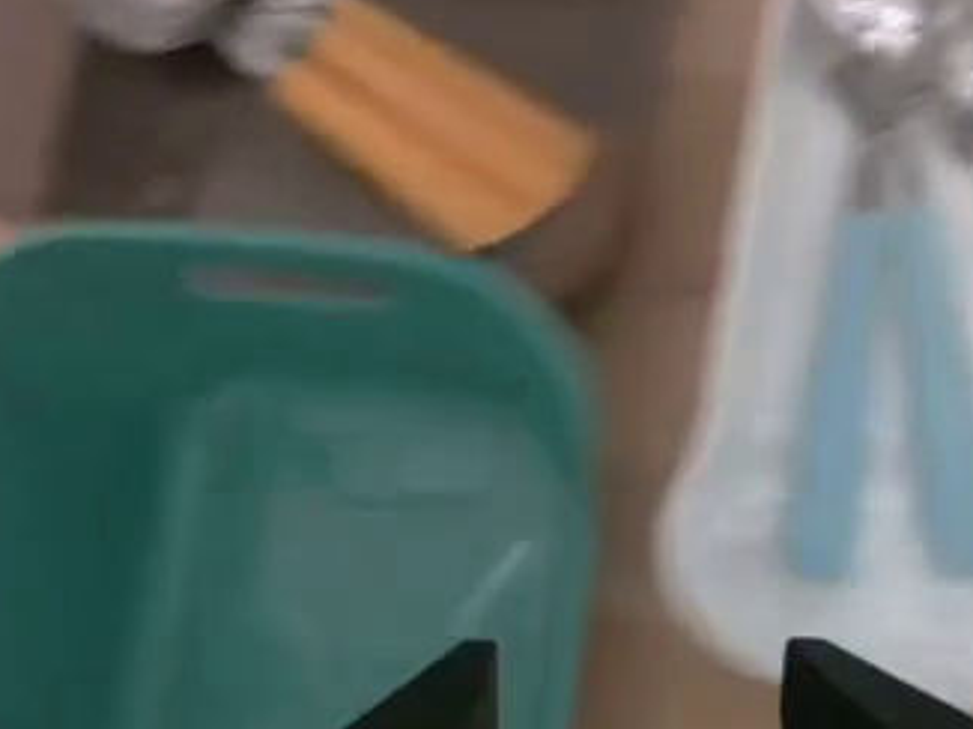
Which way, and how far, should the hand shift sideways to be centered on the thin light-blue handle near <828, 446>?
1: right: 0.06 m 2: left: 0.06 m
1: right: 0.06 m
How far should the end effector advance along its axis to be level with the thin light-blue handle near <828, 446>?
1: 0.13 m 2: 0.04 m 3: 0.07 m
1: 0.13 m
